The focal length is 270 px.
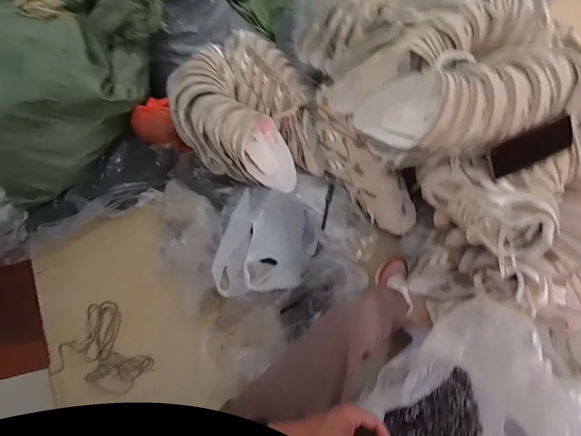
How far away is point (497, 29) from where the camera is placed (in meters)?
0.538

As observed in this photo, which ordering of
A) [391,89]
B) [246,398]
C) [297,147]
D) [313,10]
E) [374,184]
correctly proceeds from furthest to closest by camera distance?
[313,10] > [297,147] > [374,184] > [391,89] > [246,398]

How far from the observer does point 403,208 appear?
786 mm

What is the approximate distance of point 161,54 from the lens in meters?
0.947

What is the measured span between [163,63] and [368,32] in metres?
0.734

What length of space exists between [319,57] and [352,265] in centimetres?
58.3

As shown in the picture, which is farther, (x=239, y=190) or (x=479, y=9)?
(x=239, y=190)

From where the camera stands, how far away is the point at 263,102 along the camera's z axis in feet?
2.681

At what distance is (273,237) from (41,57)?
1123 millimetres

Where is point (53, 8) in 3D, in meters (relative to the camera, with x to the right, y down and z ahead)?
(-0.810, -0.715, 0.911)

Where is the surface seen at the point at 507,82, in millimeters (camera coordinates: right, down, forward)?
(397, -247, 487)

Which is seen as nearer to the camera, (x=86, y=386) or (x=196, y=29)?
(x=86, y=386)

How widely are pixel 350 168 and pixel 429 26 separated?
13.59 inches

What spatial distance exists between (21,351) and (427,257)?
1.271 meters

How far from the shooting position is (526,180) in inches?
20.26

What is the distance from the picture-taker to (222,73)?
0.797 m

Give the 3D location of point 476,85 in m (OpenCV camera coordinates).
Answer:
(0.349, -0.247, 0.499)

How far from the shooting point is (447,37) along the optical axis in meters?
0.530

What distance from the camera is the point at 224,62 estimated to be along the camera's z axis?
81.1 centimetres

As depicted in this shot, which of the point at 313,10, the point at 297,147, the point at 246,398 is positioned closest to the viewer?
the point at 246,398

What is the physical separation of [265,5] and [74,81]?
0.871 meters

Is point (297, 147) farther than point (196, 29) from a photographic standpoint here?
No

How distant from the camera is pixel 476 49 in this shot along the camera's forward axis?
1.833 feet
